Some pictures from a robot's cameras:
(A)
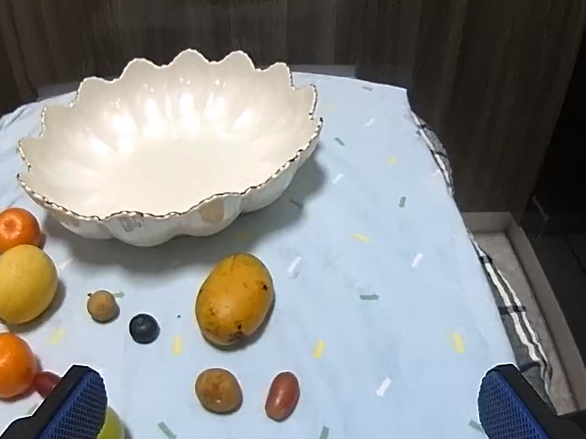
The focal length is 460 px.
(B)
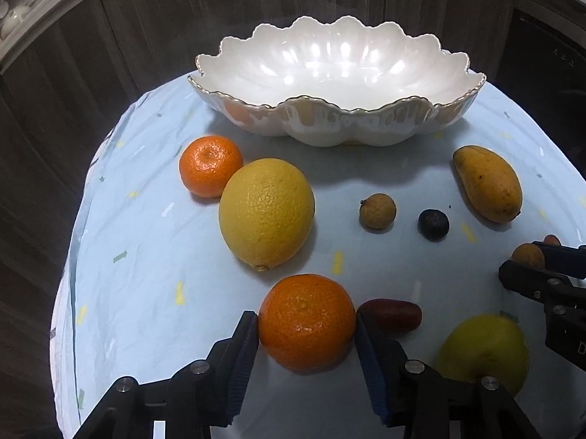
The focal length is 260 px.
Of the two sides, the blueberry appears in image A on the left.
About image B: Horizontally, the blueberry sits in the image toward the right.
